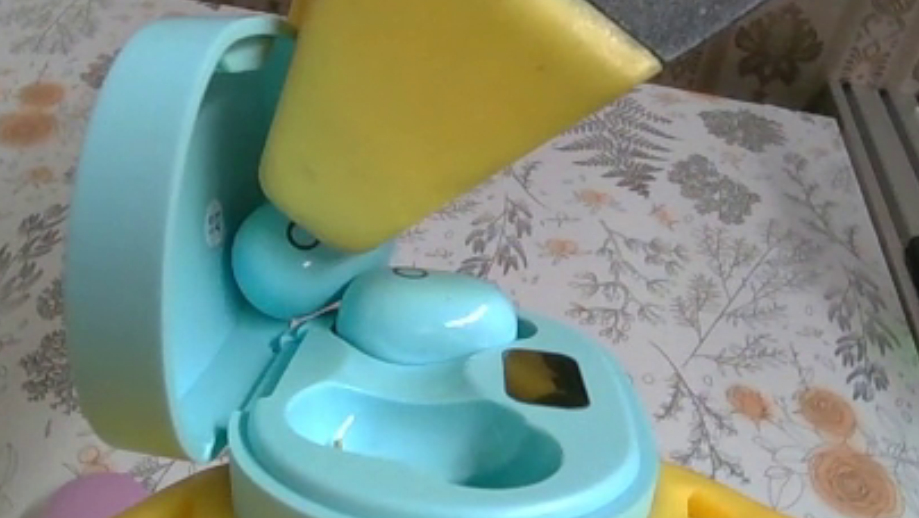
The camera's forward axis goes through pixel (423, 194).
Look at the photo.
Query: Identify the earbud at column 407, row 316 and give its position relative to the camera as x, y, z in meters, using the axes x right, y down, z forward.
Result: (-0.002, 0.013, 0.097)
